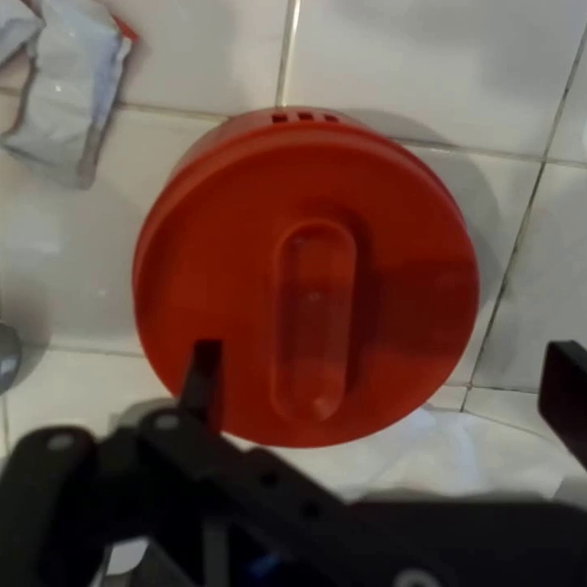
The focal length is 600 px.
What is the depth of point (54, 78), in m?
0.219
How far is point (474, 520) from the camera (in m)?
0.091
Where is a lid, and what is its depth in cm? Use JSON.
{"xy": [306, 255], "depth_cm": 18.2}
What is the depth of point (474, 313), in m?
0.202
